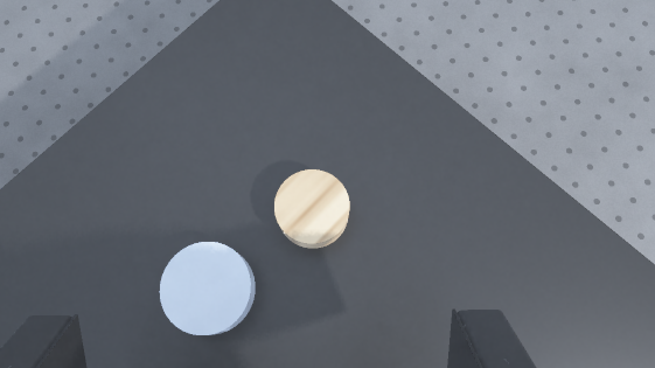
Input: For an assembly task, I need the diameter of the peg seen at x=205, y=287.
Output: 2.8 cm
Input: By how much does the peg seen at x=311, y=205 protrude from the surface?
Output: 1.1 cm
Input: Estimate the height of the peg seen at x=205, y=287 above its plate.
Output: 1.0 cm
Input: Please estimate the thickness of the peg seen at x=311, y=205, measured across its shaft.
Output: 2.4 cm
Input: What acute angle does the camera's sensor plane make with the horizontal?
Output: 15 degrees
